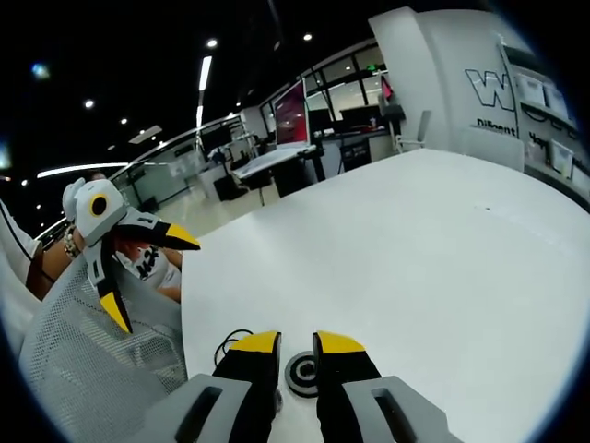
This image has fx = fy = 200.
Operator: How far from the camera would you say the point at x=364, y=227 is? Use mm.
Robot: around 332mm
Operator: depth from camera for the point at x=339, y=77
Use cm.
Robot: around 252.3cm
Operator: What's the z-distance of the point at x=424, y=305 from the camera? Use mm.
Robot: around 174mm
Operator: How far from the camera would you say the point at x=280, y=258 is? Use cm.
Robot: around 31.8cm
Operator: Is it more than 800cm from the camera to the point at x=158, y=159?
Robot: no
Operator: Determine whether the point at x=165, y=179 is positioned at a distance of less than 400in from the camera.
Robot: yes
